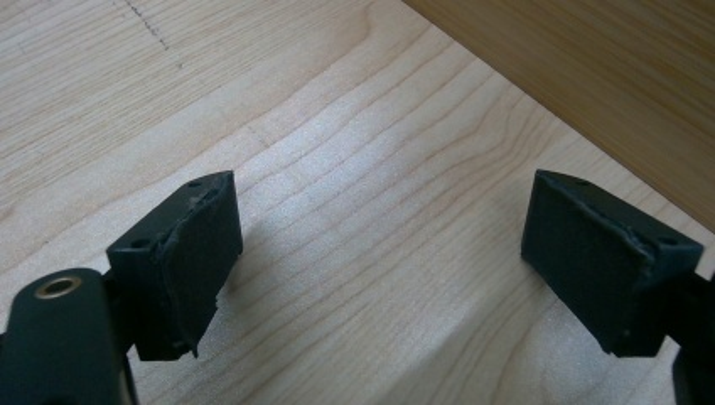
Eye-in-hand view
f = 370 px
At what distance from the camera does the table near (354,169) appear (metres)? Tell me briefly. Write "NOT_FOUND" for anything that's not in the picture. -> Maybe 0.110m.
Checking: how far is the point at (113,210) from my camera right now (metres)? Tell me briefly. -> Roughly 0.103m.
